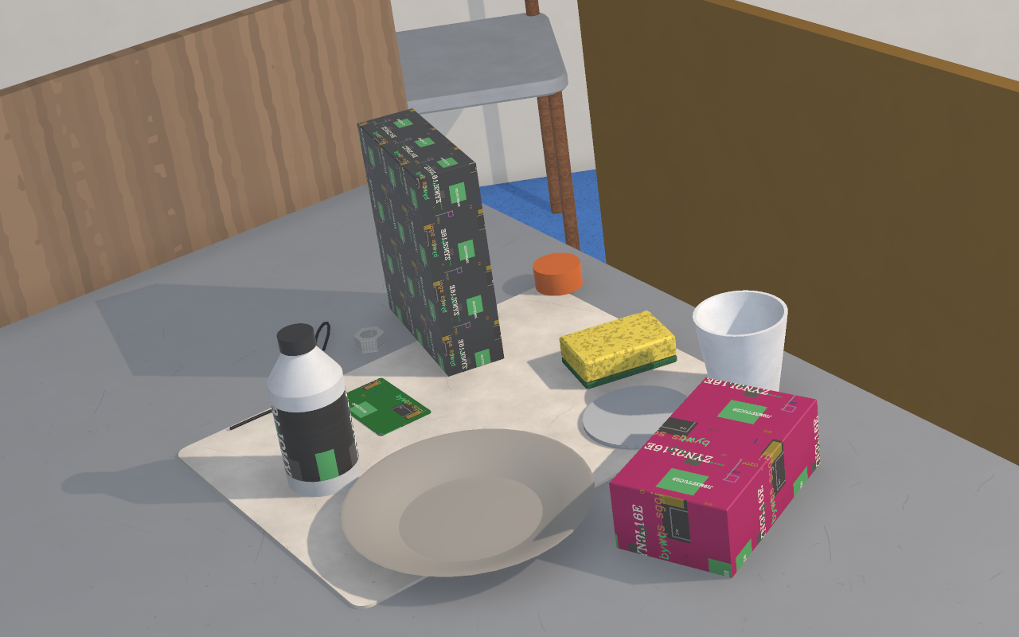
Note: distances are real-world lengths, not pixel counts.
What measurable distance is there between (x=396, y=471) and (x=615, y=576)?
22.4cm

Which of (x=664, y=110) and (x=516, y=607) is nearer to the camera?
(x=516, y=607)

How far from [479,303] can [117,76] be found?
48.4cm

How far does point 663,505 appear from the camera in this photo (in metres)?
1.312

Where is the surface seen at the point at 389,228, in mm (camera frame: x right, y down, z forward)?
(-111, -84, 1652)

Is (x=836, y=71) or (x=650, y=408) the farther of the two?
(x=836, y=71)

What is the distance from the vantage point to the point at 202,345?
173.3 centimetres

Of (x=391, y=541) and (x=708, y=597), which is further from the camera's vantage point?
(x=391, y=541)

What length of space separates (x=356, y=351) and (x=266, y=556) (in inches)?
12.62

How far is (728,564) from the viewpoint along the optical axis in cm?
130.5

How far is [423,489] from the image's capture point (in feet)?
4.759

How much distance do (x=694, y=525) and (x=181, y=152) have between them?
0.814 metres

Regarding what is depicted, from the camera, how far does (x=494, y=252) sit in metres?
1.832

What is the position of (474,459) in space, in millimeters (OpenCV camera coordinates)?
(-29, 116, 1470)

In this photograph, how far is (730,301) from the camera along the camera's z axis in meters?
1.522

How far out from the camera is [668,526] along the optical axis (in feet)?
4.330

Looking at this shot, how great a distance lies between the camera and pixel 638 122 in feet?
6.993
